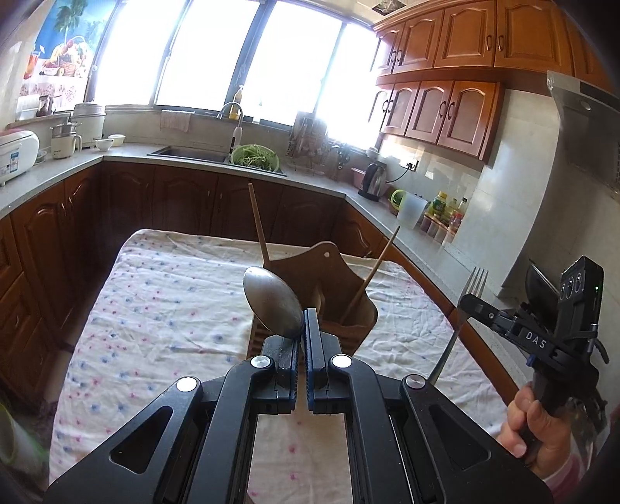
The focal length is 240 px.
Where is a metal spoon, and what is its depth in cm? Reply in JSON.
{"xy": [270, 296], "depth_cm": 9.3}
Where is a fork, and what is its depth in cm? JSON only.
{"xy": [474, 286], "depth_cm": 20.4}
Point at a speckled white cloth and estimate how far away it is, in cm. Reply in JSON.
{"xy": [171, 314], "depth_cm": 34.3}
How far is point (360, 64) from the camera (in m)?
1.53
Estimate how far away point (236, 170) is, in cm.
114.1
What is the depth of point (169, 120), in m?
1.32
